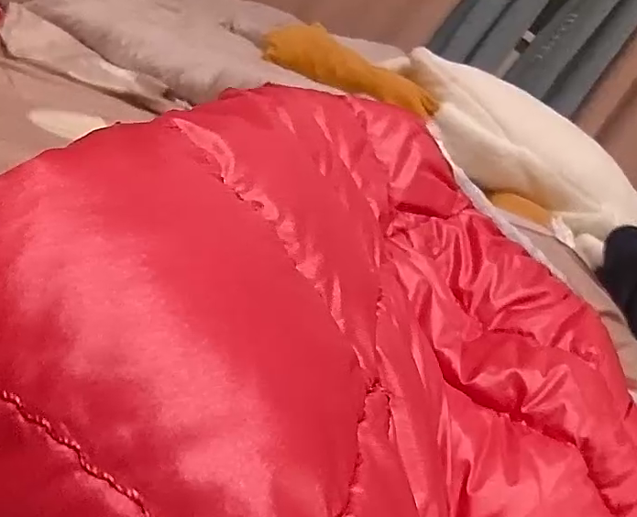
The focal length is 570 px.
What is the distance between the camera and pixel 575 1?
47.96 inches

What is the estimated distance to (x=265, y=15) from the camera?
1202mm

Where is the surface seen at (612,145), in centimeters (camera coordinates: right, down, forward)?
(70.7, -32.5, 126.5)

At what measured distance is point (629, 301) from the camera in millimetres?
647

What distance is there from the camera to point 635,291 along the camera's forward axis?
642 mm

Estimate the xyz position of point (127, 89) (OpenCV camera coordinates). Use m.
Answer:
(-0.208, -0.198, 0.589)

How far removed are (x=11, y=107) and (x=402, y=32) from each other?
1096 millimetres

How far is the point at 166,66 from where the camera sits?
63.7 centimetres

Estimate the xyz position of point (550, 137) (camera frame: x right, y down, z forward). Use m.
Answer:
(0.333, -0.197, 0.785)

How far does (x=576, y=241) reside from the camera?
0.758 m

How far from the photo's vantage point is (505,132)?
2.493 ft

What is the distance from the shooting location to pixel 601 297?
2.061 feet

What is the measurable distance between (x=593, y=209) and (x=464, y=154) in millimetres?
210

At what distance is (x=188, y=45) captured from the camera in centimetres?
69.1

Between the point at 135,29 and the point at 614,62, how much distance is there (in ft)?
3.586
